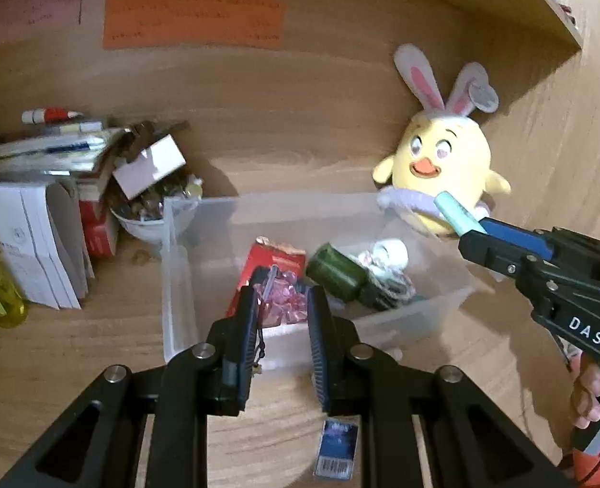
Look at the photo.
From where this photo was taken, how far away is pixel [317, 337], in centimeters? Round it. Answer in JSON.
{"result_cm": 9}

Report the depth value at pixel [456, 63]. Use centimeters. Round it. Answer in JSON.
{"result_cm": 38}

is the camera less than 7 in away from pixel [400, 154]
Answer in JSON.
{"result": false}

